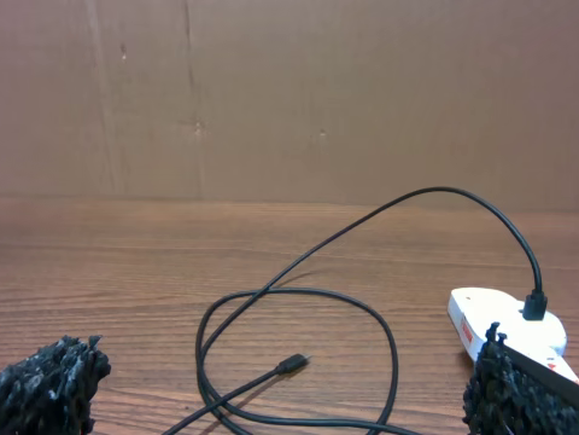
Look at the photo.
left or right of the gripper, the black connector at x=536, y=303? Right.
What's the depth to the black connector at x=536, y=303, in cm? 28.8 cm.
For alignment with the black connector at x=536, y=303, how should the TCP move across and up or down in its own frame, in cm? Right by 18.4 cm, then down by 10.8 cm.
